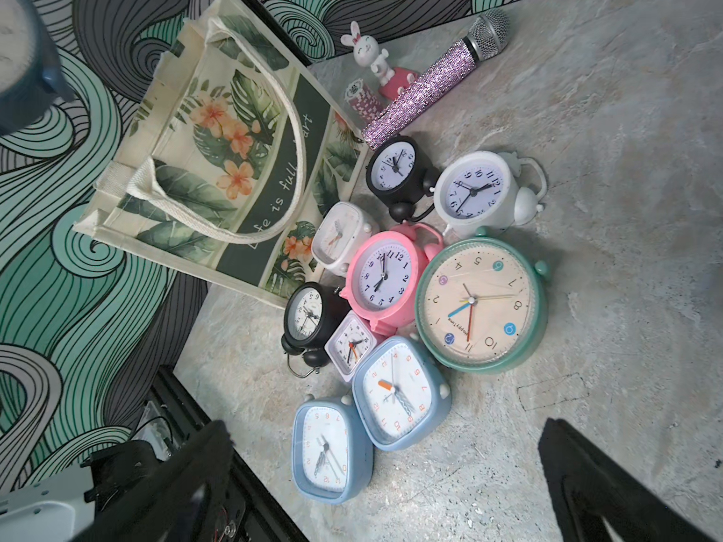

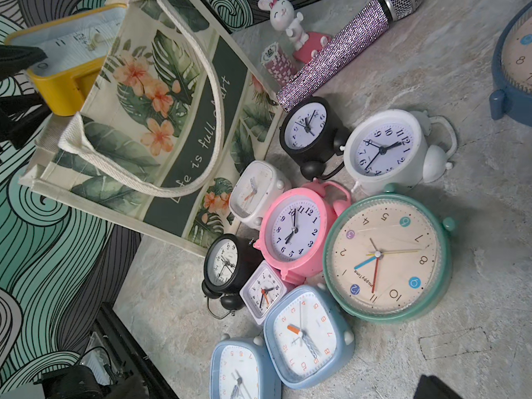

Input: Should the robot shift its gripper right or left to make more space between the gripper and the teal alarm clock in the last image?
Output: left
